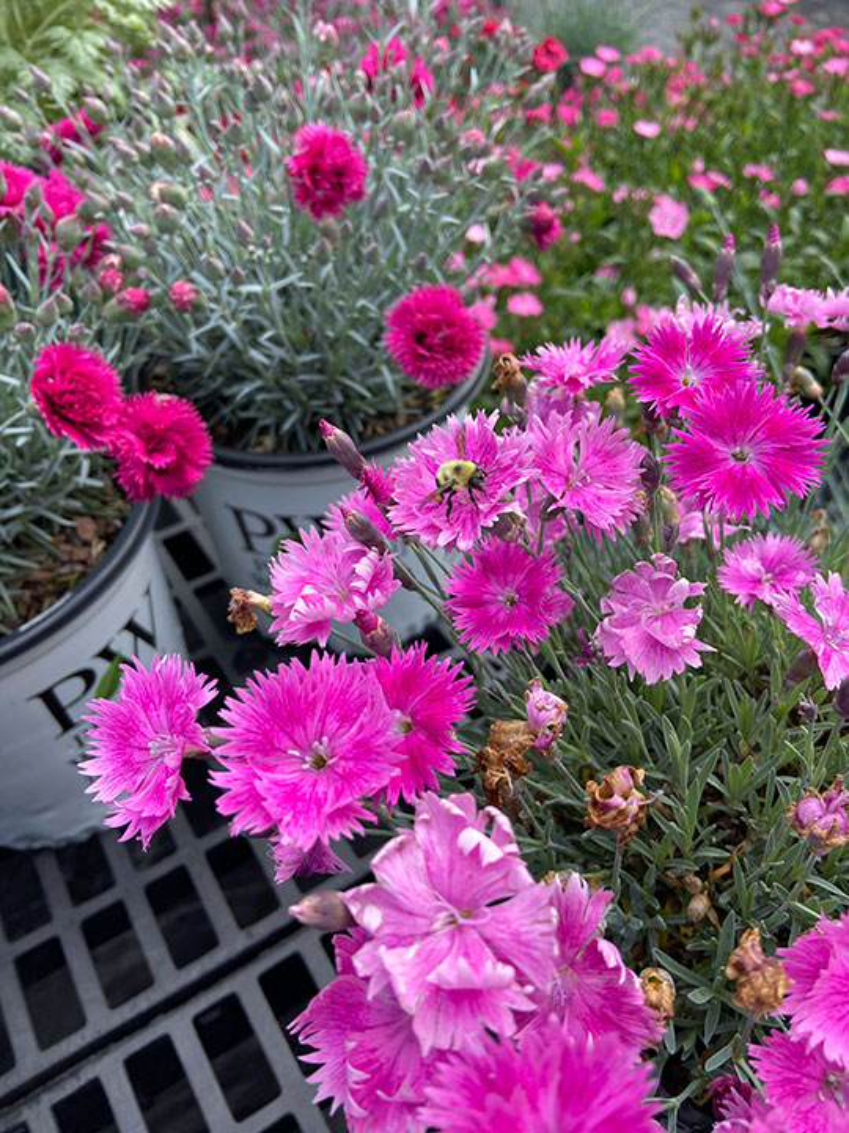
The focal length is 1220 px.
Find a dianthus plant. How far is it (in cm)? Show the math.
Location: (304, 213)
Edge pixels: (195, 397), (422, 19)
Apparent size = sqrt((422 - 195)^2 + (397 - 19)^2) = 441 px
Real size: about 20.3 cm
Depth = focal length * real size / apparent size = 1220 * 20.3 / 441 = 56.2 cm
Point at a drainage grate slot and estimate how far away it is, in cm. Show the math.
Location: (236, 1058)
Edge pixels: (214, 1004), (257, 1110)
Apparent size = sqrt((257 - 214)^2 + (1110 - 1004)^2) = 114 px
Real size: about 4.2 cm
Depth = focal length * real size / apparent size = 1220 * 4.2 / 114 = 44.9 cm
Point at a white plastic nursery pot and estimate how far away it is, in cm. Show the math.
Location: (304, 502)
Edge pixels: (209, 534), (486, 373)
Apparent size = sqrt((486 - 209)^2 + (534 - 373)^2) = 320 px
Real size: about 14.3 cm
Depth = focal length * real size / apparent size = 1220 * 14.3 / 320 = 54.5 cm
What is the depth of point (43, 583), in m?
0.507
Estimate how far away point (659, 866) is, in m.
0.370
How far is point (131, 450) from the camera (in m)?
0.451
